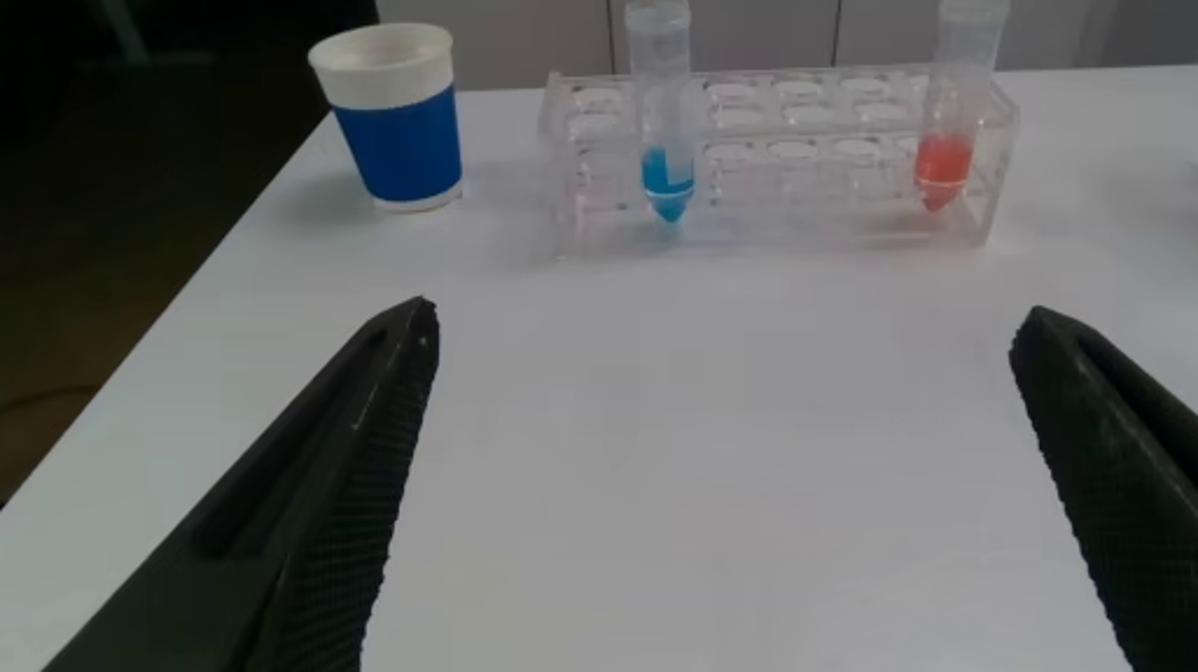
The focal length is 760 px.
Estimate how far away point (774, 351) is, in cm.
35.5
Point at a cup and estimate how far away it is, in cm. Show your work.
Position in the image: (405, 110)
Edge pixels: (378, 27), (392, 210)
Span in the image = √((392 − 378)² + (210 − 27)²) = 184 px
Actual span ≈ 10.8 cm
Depth = focal length × actual span / span in the image = 760 × 10.8 / 184 = 44.6 cm
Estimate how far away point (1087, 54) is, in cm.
107.6
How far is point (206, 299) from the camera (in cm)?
40.6
